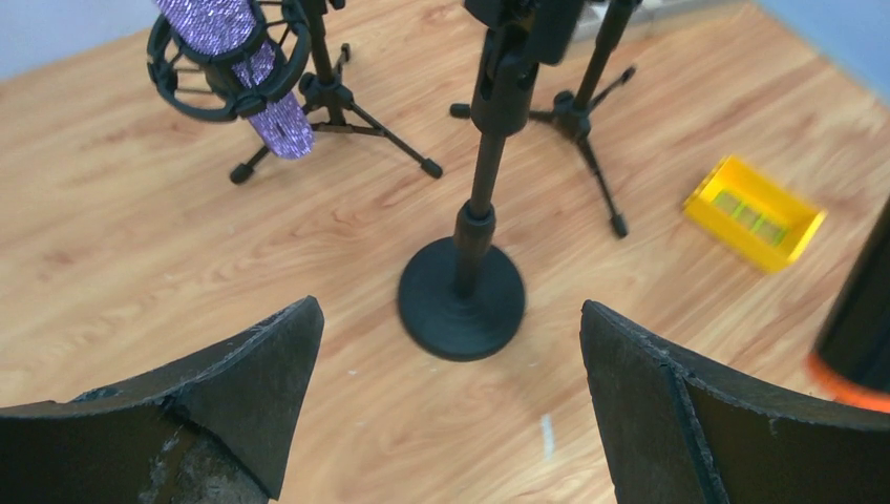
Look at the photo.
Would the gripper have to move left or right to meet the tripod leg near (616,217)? Right.
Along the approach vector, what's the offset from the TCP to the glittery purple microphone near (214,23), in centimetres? 16.2 centimetres.
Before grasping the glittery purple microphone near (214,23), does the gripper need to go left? Yes.
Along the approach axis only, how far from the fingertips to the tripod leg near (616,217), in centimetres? 21.3 centimetres.
